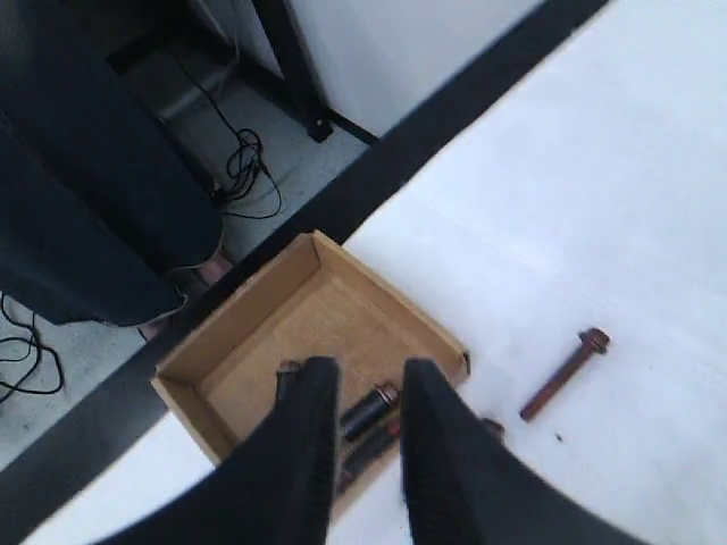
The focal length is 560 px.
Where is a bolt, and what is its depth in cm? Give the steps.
Location: (565, 374)
Edge pixels: (520, 409), (603, 333)
Span in pixels = √((603 - 520)² + (409 - 333)²) = 113 px
True span ≈ 7.0 cm
Depth = focal length × true span / span in pixels = 560 × 7.0 / 113 = 34.7 cm
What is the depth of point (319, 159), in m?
1.521
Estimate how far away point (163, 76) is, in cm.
189.0
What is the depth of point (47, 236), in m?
0.902
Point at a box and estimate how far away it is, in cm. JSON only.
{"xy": [273, 328], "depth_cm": 42.5}
